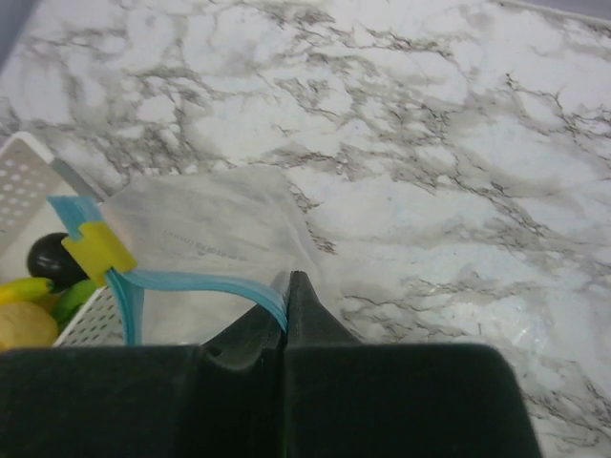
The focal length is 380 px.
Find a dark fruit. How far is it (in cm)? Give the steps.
Pixel: (50, 261)
Edge pixels: (41, 237), (64, 288)
Size in the image = sqrt((64 - 41)^2 + (288 - 237)^2) = 56 px
True size: about 6.0 cm
Distance from the camera = focal length * true size / size in the image = 380 * 6.0 / 56 = 40.7 cm
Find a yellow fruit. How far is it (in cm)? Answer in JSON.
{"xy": [26, 326], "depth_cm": 34.0}
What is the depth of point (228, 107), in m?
0.454
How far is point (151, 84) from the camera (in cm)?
48.2
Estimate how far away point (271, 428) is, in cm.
6.5
